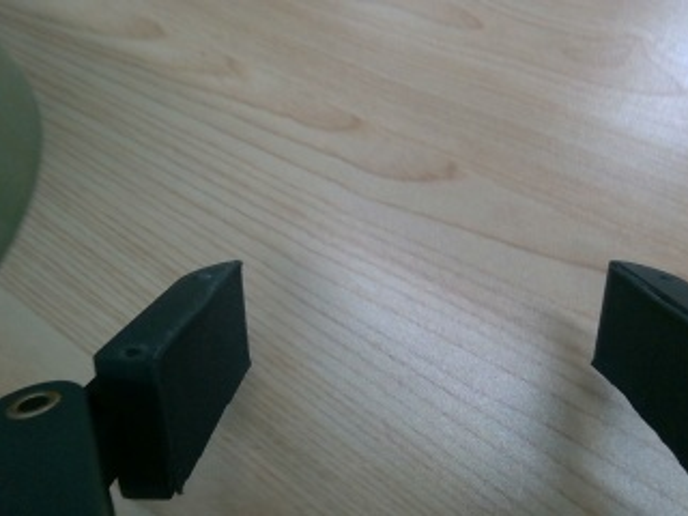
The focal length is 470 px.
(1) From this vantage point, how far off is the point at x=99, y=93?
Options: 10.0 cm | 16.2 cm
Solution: 16.2 cm
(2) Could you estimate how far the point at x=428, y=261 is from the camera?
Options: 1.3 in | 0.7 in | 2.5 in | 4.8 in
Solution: 4.8 in
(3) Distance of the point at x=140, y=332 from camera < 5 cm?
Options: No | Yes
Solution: No
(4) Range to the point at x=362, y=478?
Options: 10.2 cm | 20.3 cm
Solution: 10.2 cm
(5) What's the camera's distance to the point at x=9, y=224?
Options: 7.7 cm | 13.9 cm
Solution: 13.9 cm
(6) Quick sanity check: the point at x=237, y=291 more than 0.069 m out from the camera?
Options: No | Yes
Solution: Yes
